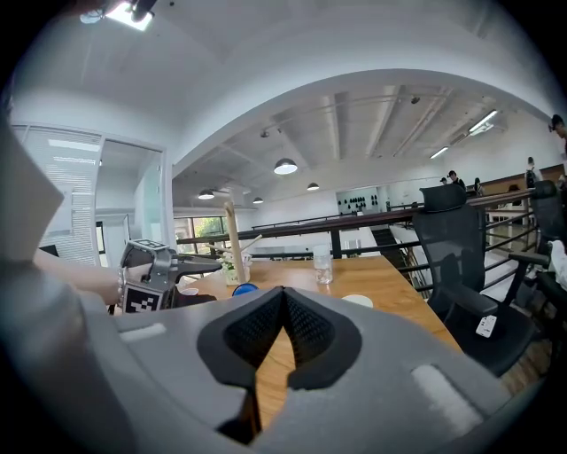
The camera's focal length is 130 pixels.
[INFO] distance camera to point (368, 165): 5508 millimeters
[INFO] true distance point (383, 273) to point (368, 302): 321 millimeters
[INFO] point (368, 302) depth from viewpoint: 230 millimeters
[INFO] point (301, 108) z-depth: 2603 millimeters
